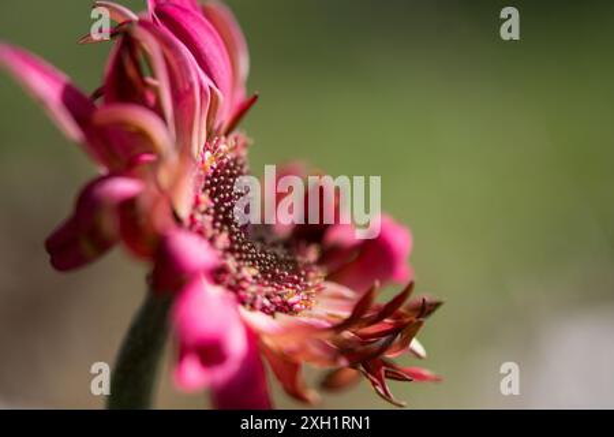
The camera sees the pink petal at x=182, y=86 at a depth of 20.3 centimetres.
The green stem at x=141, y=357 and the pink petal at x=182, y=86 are 4.0 centimetres apart.
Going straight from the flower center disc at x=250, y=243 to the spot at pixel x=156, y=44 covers 4.5 centimetres.
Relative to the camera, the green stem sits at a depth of 19.7 centimetres.
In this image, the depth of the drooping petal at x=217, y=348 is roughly 17.2 centimetres.
